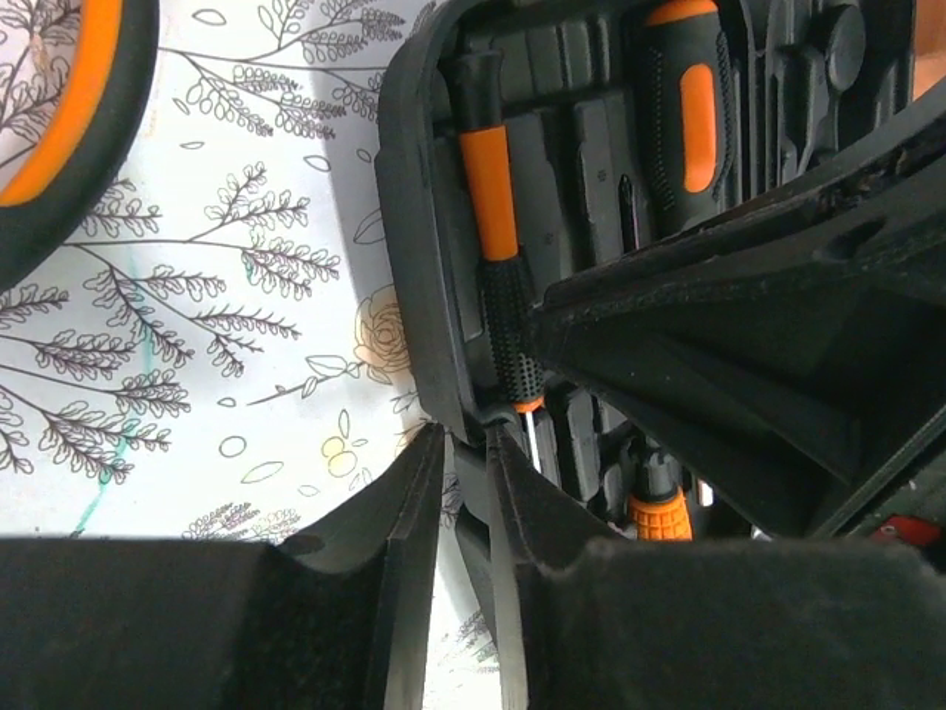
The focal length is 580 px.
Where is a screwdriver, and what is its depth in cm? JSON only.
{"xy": [470, 73], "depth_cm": 12.9}
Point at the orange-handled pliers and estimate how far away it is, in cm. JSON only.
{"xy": [83, 147], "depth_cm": 10.0}
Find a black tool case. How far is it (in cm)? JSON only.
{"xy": [586, 207], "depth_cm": 16.9}
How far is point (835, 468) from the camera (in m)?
0.106
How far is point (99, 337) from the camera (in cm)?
12.2
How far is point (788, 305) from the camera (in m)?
0.104
